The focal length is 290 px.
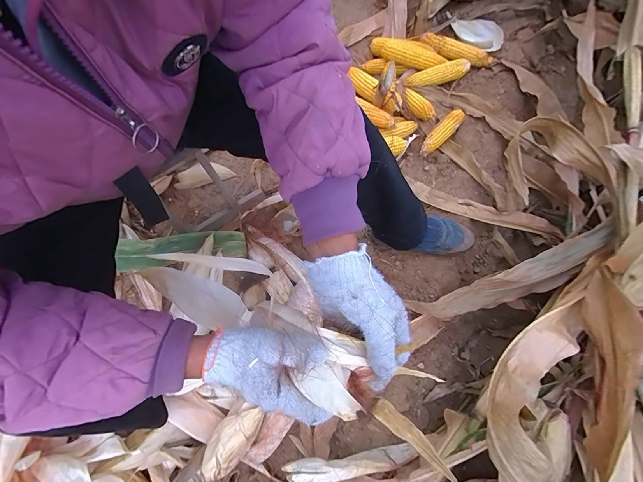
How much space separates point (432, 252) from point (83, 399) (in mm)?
637

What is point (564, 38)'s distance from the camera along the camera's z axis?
833mm

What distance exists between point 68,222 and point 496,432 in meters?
0.567

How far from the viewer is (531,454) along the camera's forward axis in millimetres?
288

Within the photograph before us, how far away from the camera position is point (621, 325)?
0.383 meters

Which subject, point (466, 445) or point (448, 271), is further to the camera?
point (448, 271)

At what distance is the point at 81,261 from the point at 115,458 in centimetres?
43.3

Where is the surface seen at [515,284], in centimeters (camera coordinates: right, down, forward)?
(38.0, 8.5, 56.2)

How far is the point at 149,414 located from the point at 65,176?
1.734 ft

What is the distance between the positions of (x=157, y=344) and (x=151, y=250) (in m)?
0.436

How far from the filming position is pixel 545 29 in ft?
2.813

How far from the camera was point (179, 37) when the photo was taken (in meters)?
0.209

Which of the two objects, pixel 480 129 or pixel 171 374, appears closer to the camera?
pixel 171 374

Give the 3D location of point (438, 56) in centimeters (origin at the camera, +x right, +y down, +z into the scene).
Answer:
(34.3, -53.9, 83.8)

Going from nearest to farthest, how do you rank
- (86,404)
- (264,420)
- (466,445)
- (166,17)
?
(166,17)
(86,404)
(466,445)
(264,420)

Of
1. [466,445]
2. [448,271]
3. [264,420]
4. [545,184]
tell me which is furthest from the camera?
[545,184]

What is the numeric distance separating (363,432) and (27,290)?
59.3 cm

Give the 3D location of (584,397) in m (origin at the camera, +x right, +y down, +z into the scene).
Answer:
(0.424, 0.252, 0.461)

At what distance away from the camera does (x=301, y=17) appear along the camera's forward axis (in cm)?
23.8

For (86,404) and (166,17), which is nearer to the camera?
(166,17)

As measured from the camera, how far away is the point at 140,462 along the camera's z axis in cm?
56.5

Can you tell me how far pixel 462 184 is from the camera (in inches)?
28.82

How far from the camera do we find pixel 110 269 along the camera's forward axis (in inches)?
15.48
